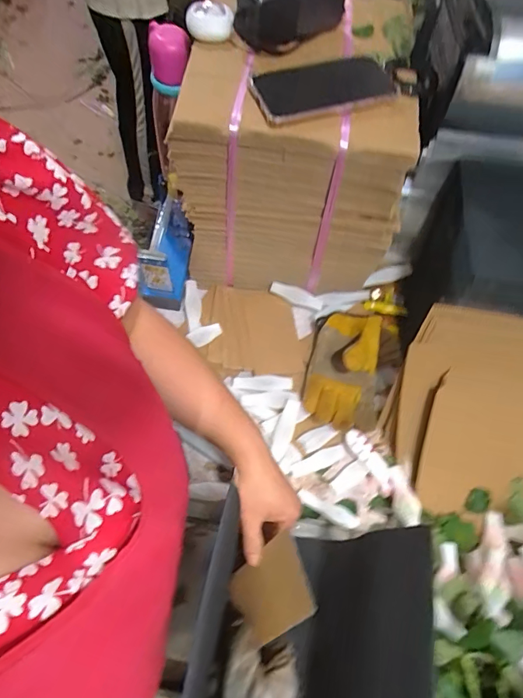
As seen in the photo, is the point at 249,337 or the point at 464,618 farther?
the point at 249,337

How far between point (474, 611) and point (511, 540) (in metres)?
0.152

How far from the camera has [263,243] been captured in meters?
0.651

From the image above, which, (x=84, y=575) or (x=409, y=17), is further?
(x=409, y=17)

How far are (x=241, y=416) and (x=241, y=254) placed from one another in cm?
30.1

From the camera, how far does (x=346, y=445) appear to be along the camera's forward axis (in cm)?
62.2

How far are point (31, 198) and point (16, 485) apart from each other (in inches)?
6.31

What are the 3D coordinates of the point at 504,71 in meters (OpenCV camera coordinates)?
(0.282, -0.320, 0.510)

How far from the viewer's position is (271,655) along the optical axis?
1.317 ft

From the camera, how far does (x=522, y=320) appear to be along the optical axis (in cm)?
51.8

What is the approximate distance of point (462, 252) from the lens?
2.163 feet

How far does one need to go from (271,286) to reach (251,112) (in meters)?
0.272

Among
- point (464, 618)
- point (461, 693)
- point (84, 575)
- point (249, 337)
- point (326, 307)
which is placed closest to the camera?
point (84, 575)

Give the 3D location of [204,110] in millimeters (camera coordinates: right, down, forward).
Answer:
(-85, -354, 663)

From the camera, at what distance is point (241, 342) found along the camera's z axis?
0.676 m

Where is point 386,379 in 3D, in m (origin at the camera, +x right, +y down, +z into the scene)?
(0.206, 0.052, 0.694)

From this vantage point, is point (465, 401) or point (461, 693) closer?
point (461, 693)

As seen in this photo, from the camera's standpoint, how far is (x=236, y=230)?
0.636 metres

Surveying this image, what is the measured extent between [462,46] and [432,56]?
0.058 m

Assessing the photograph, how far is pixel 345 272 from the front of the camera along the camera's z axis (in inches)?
27.39

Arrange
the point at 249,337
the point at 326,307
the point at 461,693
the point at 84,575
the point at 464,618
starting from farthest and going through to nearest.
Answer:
the point at 326,307 > the point at 249,337 > the point at 464,618 > the point at 461,693 > the point at 84,575

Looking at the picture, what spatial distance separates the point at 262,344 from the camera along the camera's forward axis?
67.9 centimetres

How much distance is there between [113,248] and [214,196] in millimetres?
296
